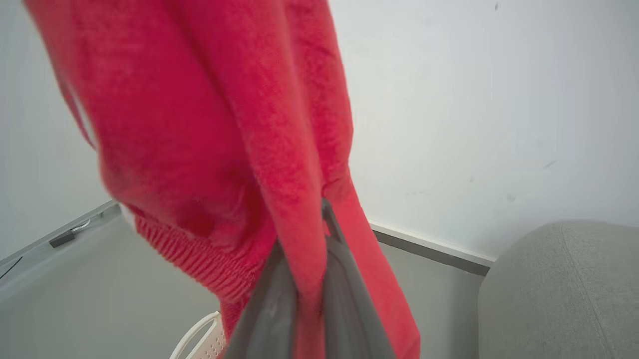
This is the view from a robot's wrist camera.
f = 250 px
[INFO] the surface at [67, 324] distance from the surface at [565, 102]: 1062 millimeters.
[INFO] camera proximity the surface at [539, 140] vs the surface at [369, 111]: The surface at [539, 140].
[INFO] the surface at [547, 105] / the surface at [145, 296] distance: 964 millimeters.
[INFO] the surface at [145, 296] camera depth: 613 millimeters.
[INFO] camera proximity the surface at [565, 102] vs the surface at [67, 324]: The surface at [565, 102].
